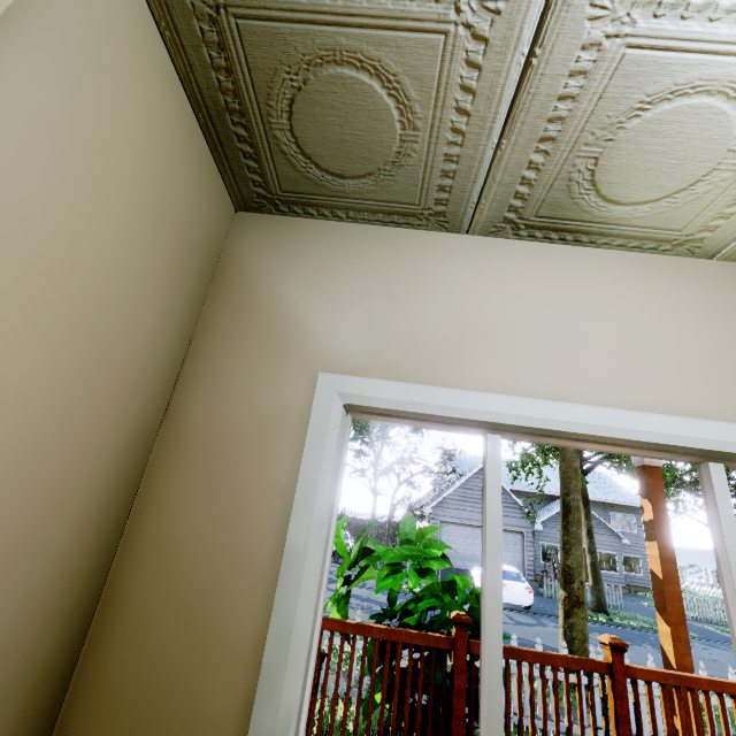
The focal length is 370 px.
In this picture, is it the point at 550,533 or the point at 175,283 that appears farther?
the point at 550,533

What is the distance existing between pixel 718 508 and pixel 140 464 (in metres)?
1.85

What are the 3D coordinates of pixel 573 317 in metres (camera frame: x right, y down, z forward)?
(0.78, -0.19, 1.40)

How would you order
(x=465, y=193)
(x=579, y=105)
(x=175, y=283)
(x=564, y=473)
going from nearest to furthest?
(x=579, y=105) < (x=175, y=283) < (x=465, y=193) < (x=564, y=473)

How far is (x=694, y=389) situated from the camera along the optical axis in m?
1.29

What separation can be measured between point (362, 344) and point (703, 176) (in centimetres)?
124

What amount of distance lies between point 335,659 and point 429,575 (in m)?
3.88

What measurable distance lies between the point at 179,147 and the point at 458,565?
79.8ft

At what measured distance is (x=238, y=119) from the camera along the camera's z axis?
3.99ft

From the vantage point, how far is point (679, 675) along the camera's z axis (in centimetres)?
257

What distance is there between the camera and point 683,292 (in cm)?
145

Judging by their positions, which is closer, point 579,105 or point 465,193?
point 579,105

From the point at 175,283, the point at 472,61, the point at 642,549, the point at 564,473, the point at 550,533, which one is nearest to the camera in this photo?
the point at 472,61

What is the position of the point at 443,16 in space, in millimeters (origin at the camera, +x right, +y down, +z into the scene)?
(185, -864, 905)

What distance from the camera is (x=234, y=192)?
59.5 inches

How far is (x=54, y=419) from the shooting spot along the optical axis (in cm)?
84

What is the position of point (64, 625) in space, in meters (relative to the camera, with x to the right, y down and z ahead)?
(-0.77, 0.66, 0.94)

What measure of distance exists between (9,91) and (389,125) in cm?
92

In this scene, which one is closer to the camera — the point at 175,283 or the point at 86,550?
the point at 86,550

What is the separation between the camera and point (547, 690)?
7.08 metres

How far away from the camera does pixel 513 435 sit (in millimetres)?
1281

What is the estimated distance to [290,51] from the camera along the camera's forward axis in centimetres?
102

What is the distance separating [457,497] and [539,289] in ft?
76.5
